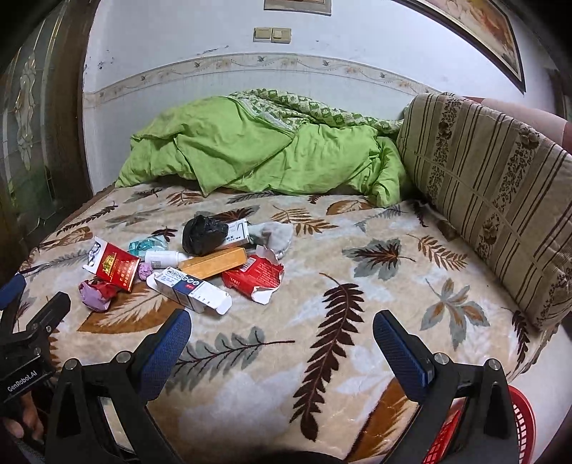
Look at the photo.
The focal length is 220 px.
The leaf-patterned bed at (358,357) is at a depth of 21.2 centimeters.
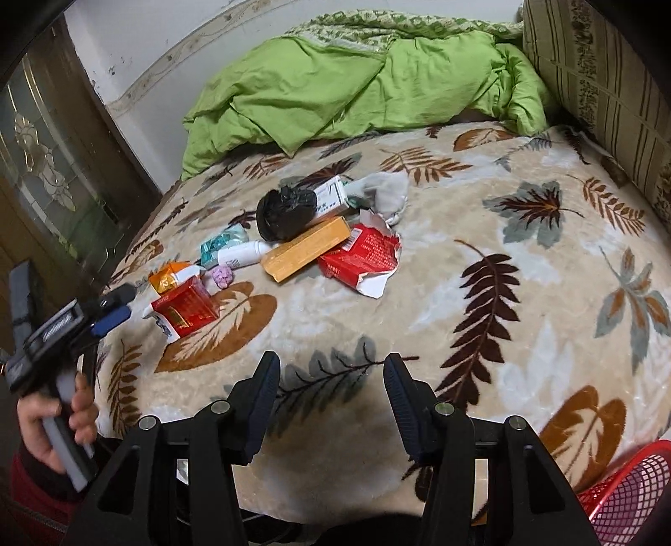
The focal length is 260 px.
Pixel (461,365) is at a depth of 17.1 centimeters.
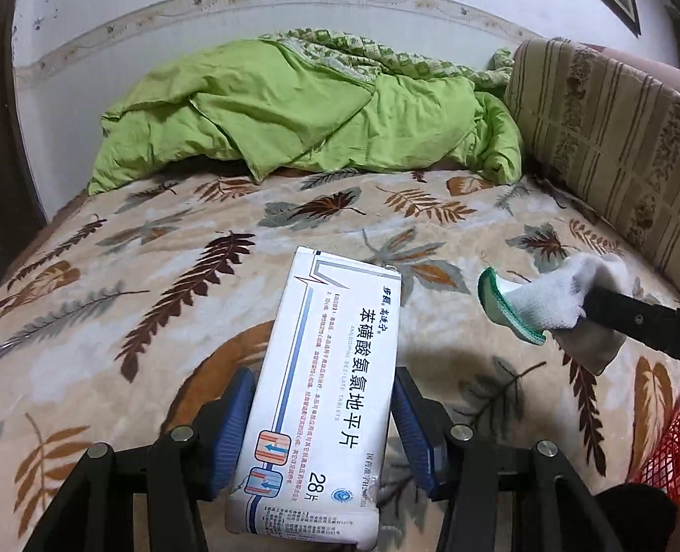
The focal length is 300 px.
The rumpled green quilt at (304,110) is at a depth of 54.0 centimeters.
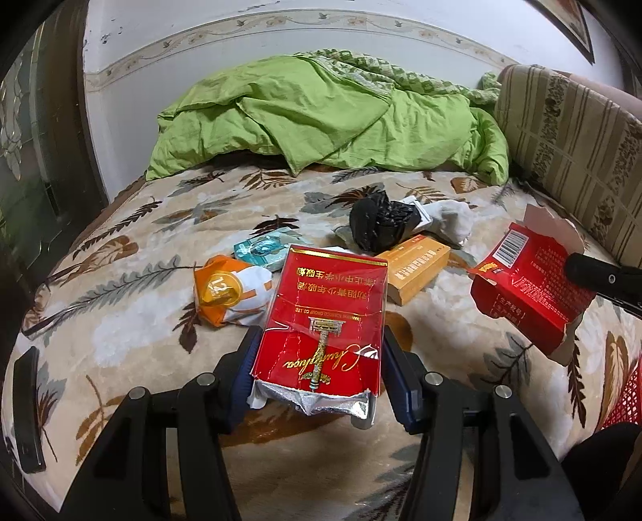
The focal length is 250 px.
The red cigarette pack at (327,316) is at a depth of 10.7 centimeters.
